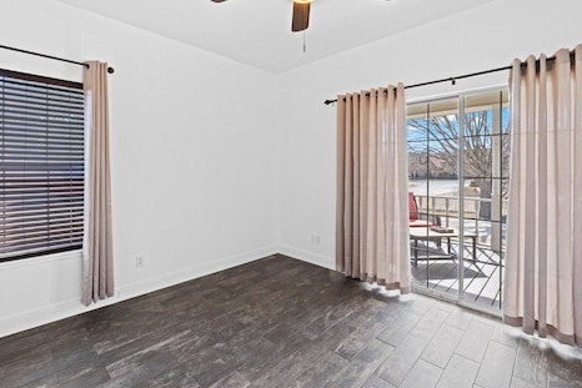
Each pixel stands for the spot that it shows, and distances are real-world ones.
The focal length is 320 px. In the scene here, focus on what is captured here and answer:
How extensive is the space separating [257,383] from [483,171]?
2.56 meters

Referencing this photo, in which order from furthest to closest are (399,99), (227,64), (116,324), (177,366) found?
(227,64)
(399,99)
(116,324)
(177,366)

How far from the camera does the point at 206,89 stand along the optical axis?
3647 mm

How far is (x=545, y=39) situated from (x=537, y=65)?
21cm

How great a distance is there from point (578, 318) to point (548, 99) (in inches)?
62.0

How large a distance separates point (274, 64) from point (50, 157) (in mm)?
2797

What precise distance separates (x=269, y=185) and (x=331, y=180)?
977 mm

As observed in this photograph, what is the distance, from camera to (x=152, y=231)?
328cm

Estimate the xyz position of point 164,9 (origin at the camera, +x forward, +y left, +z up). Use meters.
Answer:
(2.61, 1.13, 1.65)

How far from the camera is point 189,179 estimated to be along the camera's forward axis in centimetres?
357

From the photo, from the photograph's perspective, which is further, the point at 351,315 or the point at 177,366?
the point at 351,315

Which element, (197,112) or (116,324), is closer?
(116,324)

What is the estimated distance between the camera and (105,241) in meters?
2.76

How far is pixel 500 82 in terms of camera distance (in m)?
2.75

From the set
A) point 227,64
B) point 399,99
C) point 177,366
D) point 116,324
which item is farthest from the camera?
point 227,64

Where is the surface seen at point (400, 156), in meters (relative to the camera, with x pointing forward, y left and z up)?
(3.22, -1.06, 0.39)

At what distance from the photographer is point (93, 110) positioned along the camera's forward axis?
259 centimetres

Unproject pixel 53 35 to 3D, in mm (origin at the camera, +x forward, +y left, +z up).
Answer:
(2447, 2031, 1354)

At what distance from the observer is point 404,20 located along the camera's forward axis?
2.98 metres

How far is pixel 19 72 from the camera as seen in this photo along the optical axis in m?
2.31

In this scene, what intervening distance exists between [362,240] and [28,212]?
3156 mm

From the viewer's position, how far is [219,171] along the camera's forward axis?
12.7ft
